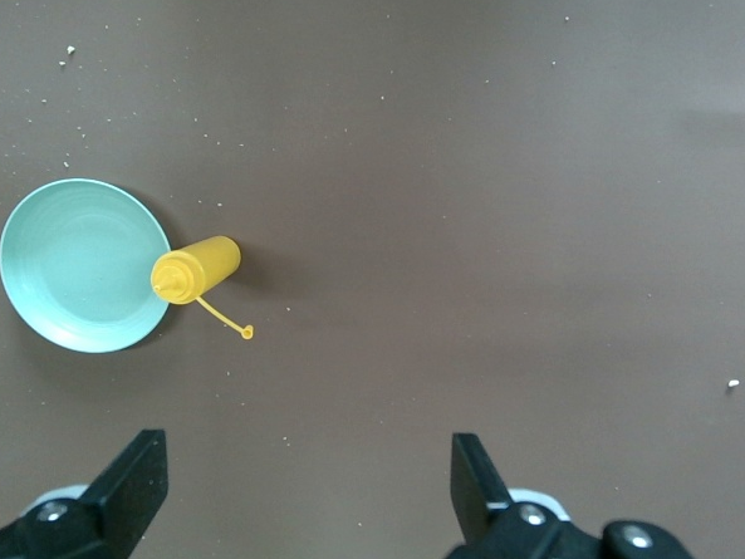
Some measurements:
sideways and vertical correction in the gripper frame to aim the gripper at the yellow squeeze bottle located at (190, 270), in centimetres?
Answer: 11.8 cm to the left and 2.8 cm up
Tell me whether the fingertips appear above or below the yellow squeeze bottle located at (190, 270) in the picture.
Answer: below
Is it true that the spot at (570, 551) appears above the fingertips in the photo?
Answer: no
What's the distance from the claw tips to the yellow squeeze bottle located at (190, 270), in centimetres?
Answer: 27.8 cm
